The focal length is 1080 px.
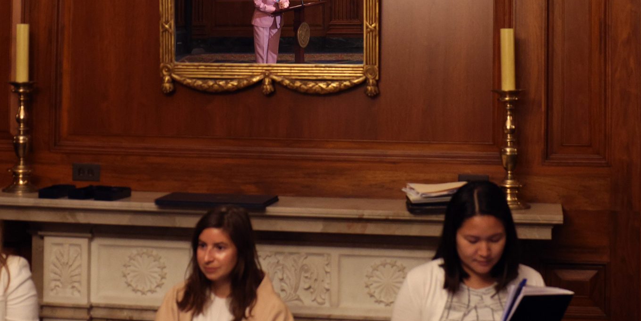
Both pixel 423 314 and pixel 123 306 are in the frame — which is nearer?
pixel 423 314

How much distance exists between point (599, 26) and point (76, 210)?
230 cm

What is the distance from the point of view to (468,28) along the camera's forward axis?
15.3ft

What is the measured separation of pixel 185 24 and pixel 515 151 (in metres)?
1.57

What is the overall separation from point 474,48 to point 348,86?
1.85 ft

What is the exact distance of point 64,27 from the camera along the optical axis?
4.95m

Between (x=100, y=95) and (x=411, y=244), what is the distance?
162 centimetres

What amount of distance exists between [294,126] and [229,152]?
0.31m

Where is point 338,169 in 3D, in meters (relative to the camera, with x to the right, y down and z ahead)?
(0.08, 0.04, 4.72)

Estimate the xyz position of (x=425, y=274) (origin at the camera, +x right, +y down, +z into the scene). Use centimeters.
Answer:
(33, 36, 343)

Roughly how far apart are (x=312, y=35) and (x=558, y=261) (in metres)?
1.43

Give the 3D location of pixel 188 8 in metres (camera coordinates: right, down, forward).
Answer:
(-0.59, -0.68, 4.84)

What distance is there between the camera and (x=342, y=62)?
4720 mm

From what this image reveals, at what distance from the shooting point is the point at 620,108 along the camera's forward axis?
4514mm

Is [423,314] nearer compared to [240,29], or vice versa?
[423,314]

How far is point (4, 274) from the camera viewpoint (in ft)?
13.0

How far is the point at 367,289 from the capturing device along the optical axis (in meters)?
4.38

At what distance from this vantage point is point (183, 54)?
4.84 meters

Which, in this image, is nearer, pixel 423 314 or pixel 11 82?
pixel 423 314

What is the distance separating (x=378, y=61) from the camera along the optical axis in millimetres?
4693

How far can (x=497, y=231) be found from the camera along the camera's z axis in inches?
130
